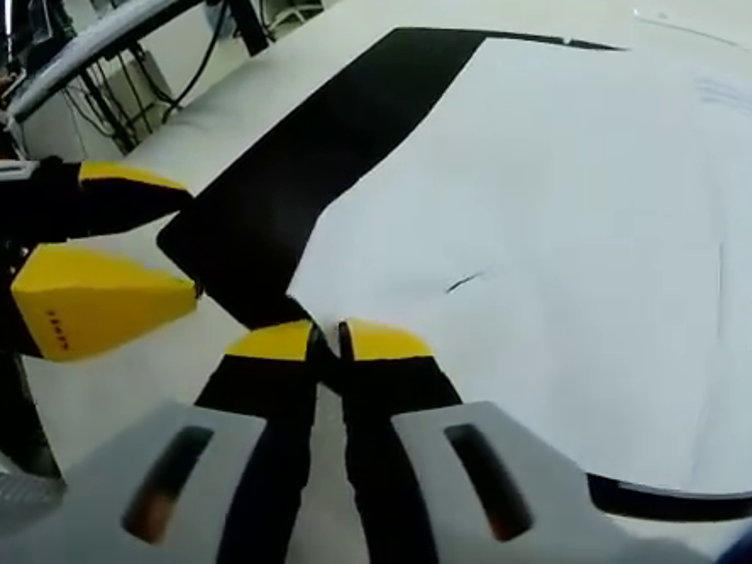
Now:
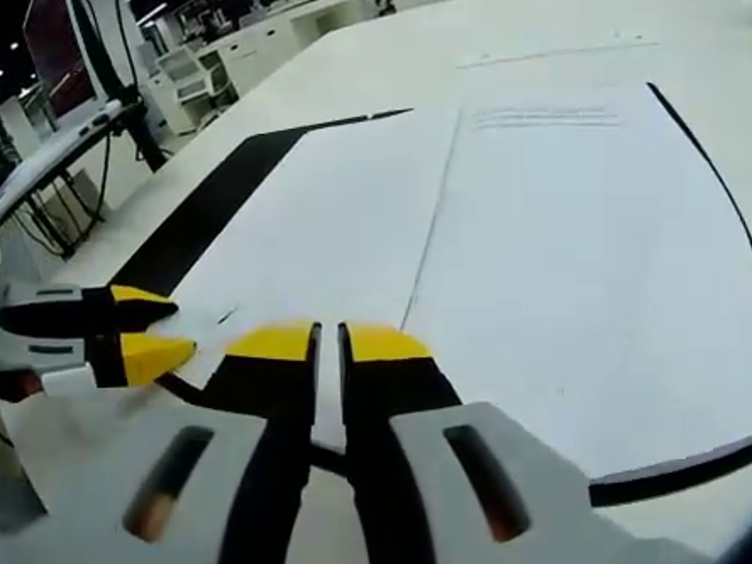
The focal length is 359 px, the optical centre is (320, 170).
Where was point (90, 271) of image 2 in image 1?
[170, 163]
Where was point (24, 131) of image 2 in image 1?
[86, 12]
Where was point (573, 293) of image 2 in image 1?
out of view
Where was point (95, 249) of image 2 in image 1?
[173, 136]
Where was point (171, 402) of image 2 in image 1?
hidden
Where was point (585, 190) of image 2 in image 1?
out of view
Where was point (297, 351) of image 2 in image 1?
on the gripper
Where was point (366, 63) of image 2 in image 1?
out of view
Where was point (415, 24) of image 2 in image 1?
out of view
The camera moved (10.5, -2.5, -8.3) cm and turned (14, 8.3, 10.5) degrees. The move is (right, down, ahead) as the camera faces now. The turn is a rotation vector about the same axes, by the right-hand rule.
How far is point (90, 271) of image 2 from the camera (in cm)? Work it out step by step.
Same point in image 1: (170, 163)
Lens distortion: too large to triangulate
Depth ~ 33.2 cm
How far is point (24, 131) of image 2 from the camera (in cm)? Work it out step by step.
Same point in image 1: (86, 12)
Lens distortion: too large to triangulate
Depth ~ 406.1 cm
